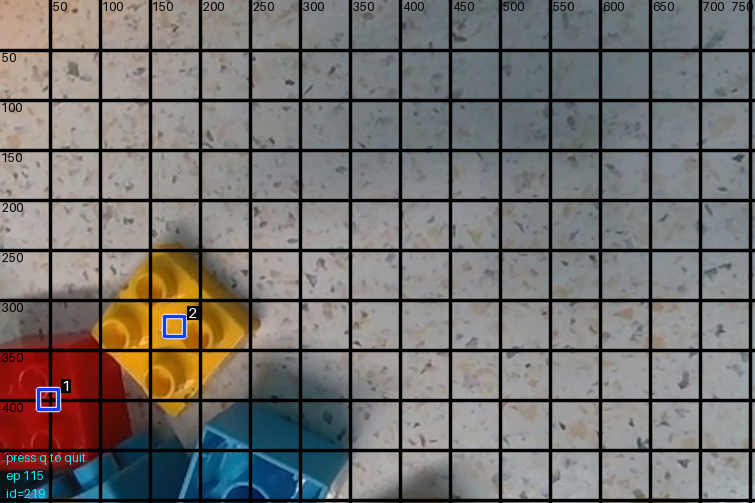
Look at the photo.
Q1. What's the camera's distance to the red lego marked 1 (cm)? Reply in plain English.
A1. It's 16.9 centimetres away.

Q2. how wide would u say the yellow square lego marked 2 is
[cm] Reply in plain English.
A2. Best guess: 3.0 centimetres.

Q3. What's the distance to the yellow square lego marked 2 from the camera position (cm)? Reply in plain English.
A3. Somewhere near 16.8 centimetres.

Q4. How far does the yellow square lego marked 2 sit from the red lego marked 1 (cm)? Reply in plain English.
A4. Estimated: 3.7 centimetres.

